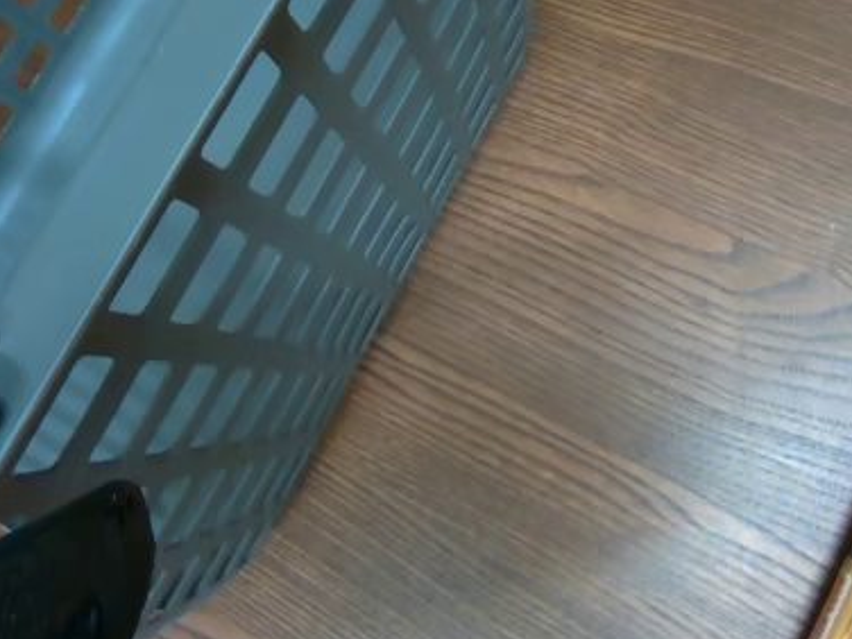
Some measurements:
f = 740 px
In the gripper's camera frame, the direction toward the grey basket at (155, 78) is up.
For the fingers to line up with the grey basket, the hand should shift 7.0 cm to the left.
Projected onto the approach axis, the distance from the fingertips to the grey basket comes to 6.8 cm.
